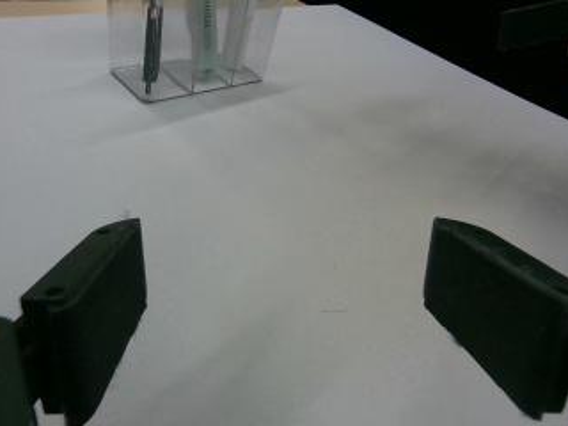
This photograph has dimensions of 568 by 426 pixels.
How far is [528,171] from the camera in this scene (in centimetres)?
37.3

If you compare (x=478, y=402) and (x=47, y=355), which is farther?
(x=478, y=402)

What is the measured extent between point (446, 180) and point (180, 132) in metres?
0.212

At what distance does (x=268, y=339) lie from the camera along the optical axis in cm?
17.1

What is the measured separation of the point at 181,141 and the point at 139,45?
74mm

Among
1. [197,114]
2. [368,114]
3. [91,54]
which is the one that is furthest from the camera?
[368,114]

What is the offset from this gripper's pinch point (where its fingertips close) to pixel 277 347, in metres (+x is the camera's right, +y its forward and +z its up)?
(-0.005, 0.057, -0.053)

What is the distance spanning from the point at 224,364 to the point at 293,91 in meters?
0.277

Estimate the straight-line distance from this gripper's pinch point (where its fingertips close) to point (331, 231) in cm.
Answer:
12.5

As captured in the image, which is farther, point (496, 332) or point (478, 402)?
point (478, 402)

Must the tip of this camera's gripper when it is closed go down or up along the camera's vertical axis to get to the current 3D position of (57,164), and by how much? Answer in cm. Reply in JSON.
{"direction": "up", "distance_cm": 3.5}

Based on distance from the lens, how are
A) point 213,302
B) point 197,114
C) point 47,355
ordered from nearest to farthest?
point 47,355 < point 213,302 < point 197,114

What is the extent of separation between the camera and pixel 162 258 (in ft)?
0.609

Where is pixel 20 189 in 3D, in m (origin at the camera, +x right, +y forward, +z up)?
(-0.139, 0.191, 0.013)

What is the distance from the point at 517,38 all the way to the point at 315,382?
0.885 ft

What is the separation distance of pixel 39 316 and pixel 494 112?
51.3 cm

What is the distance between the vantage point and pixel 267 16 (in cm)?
31.1

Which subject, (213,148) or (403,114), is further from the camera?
(403,114)

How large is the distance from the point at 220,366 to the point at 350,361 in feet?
0.193

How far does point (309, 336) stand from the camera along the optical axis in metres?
0.178

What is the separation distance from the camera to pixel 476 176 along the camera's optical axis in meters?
0.338

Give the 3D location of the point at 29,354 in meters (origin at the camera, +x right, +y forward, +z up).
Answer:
(-0.042, 0.059, -0.023)

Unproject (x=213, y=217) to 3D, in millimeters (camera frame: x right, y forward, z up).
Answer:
(-40, 216, -2)

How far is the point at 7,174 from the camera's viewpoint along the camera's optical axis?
195 mm

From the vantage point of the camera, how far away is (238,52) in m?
0.312

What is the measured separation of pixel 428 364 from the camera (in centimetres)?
18.6

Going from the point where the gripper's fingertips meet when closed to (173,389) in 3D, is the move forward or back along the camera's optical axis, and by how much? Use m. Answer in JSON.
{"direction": "forward", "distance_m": 0.030}
